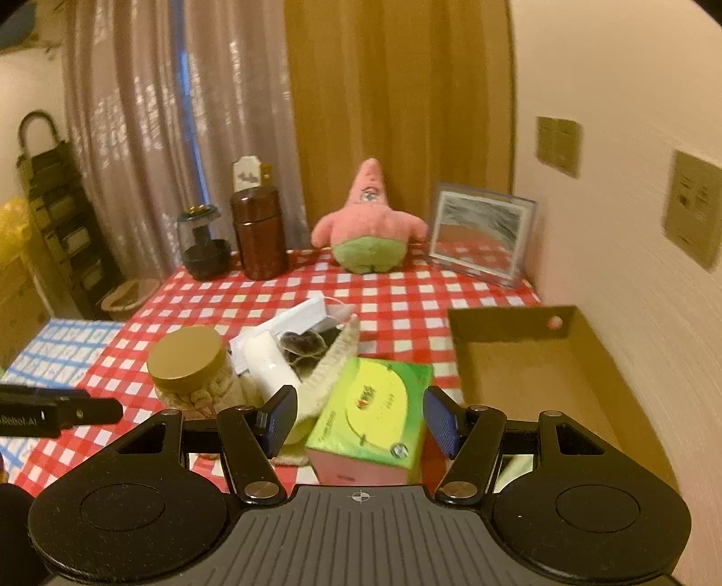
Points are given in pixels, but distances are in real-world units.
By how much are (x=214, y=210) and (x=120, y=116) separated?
1.506 metres

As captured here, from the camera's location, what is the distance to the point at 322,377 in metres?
0.383

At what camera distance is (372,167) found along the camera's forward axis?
0.701 metres

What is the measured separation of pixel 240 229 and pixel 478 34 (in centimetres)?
69.6

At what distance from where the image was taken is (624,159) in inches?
11.18

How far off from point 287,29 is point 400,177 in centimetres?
45.4

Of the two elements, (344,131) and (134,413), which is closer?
(134,413)

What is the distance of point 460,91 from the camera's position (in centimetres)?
60.8

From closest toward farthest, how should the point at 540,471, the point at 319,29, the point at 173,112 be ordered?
the point at 540,471
the point at 319,29
the point at 173,112

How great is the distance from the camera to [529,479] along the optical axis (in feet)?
0.201

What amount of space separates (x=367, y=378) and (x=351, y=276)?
39.1 centimetres

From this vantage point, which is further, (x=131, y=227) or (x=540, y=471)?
(x=131, y=227)

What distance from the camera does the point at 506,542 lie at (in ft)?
0.149

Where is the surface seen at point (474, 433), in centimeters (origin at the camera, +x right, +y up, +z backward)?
(3.2, -3.4, -8.6)

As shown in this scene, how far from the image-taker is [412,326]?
553mm

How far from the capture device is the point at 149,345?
0.557 m

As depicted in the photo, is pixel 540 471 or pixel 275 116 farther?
pixel 275 116

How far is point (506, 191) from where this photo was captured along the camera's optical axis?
28.59 inches

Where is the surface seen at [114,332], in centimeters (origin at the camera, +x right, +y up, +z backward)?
(-96.1, -8.2, -107.4)

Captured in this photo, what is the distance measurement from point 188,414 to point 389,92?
712 millimetres

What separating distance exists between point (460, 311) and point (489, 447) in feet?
1.331

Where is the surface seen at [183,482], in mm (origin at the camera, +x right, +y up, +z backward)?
(-38, -37, -59)

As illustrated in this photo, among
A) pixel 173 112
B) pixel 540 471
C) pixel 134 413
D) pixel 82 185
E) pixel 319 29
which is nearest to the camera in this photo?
pixel 540 471
